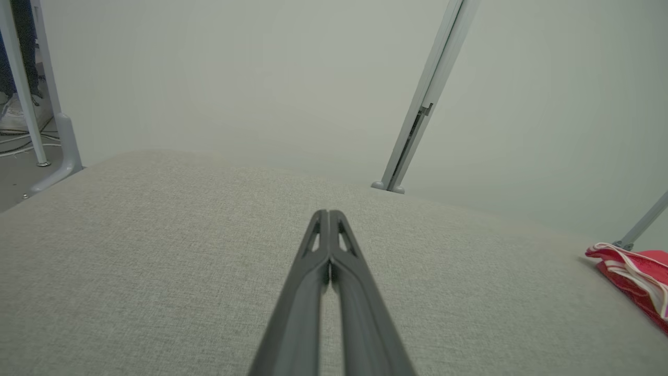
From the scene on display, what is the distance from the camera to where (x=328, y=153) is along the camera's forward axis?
0.76 m

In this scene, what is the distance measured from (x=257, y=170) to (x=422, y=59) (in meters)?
0.52

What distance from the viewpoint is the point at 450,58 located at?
0.65m

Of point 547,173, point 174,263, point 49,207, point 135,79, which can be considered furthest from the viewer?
point 547,173

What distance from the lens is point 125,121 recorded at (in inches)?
27.50

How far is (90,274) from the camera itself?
193mm

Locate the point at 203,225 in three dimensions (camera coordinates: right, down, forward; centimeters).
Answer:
(-13.8, 2.8, 26.8)

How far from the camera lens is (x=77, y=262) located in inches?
7.88

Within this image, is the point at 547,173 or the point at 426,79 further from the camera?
the point at 547,173

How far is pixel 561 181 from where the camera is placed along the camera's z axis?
2.705ft

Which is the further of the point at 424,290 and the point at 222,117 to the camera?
the point at 222,117

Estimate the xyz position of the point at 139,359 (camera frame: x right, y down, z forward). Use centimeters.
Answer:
(-12.2, 10.1, 15.4)

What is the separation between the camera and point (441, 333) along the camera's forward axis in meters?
0.22

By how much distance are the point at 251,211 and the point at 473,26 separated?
69.6 cm

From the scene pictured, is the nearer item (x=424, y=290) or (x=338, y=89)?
(x=424, y=290)

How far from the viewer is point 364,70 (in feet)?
2.15

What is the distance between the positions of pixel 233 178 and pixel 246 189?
38mm

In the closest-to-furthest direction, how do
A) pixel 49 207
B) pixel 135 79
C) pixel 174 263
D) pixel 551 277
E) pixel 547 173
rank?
pixel 174 263, pixel 49 207, pixel 551 277, pixel 135 79, pixel 547 173

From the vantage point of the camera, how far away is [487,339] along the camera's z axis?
8.81 inches

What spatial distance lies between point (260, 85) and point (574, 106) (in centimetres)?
88.6

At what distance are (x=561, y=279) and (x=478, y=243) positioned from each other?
11.5 centimetres

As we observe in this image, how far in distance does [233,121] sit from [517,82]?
78.5 centimetres

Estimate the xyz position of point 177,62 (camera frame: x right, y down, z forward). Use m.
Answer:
(-0.395, -0.343, 0.628)
